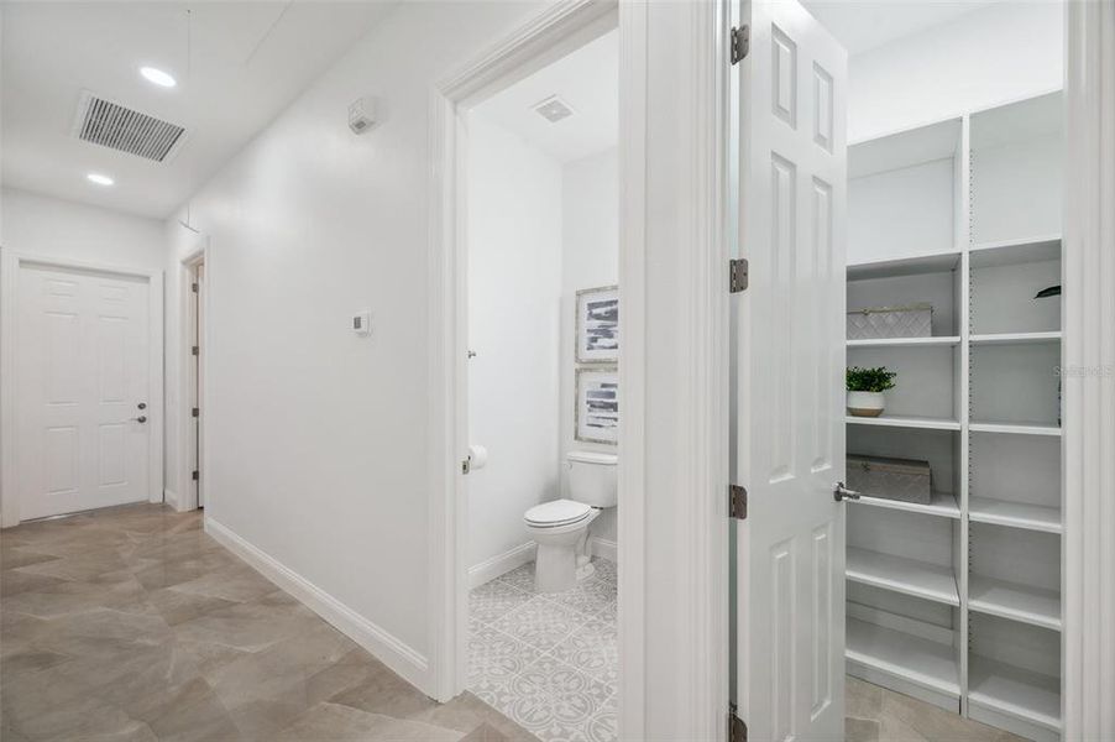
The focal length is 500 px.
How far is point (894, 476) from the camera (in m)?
2.033
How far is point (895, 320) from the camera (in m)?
2.090
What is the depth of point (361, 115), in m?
2.182
